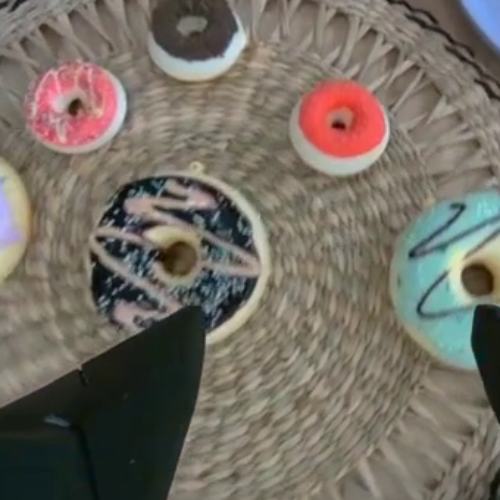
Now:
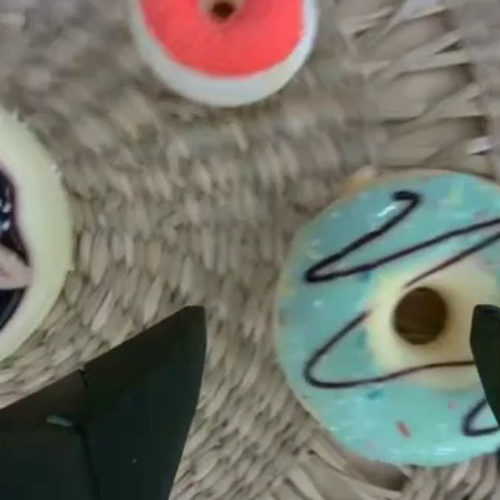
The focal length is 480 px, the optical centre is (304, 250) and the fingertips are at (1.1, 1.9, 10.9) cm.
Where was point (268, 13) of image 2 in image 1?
[367, 122]
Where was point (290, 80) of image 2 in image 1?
[379, 157]
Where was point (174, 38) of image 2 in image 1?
[317, 140]
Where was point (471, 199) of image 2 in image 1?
[494, 202]
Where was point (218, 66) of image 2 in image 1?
[342, 153]
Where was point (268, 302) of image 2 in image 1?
[381, 287]
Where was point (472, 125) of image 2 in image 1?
[485, 172]
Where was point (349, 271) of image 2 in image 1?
[433, 249]
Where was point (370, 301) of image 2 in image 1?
[449, 264]
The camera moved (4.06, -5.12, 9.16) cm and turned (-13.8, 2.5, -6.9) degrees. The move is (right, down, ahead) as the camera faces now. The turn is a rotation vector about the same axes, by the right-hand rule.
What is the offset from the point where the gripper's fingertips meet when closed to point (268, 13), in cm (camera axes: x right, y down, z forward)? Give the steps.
Same point in image 1: (367, 122)
Lens distortion: small
Corrected for the turn = (367, 122) rotated by (13.8, -2.5, 6.9) degrees = (375, -3)
Shift in x = 375 - 268 = 107 px
Pixels from centre = 375 - 304 = 71 px
Depth = (focal length * move right - pixels from centre * move ahead) / shift = (480 * 4.06 - 71 * 9.16) / 107 = (1948.8 - 650.36) / 107 = 1298.44 / 107 = 12.1 cm
Right of the camera = (x - centre x) * depth / focal length = (268 - 304) * 12.1 / 480 = -0.9 cm
Down from the camera = (y - centre y) * depth / focal length = (13 - 250) * 12.1 / 480 = -6.0 cm
Offset = (right, down, depth) - fingertips = (-0.9, -6.0, 12.1) - (1.1, 1.9, 10.9) = (-2.0, -7.9, 1.2) cm
Between the fingers? no
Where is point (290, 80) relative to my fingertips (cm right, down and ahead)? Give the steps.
Same point in image 1: (379, 157)
Lens distortion: small
Corrected for the turn = (379, 157) rotated by (13.8, -2.5, 6.9) degrees = (381, 39)
Shift in x = 381 - 290 = 91 px
Pixels from centre = 381 - 304 = 77 px
Depth = (focal length * move right - pixels from centre * move ahead) / shift = (480 * 4.06 - 77 * 9.16) / 91 = (1948.8 - 705.32) / 91 = 1243.48 / 91 = 13.7 cm
Right of the camera = (x - centre x) * depth / focal length = (290 - 304) * 13.7 / 480 = -0.4 cm
Down from the camera = (y - centre y) * depth / focal length = (80 - 250) * 13.7 / 480 = -4.9 cm
Offset = (right, down, depth) - fingertips = (-0.4, -4.9, 13.7) - (1.1, 1.9, 10.9) = (-1.5, -6.8, 2.8) cm
Between the fingers? no
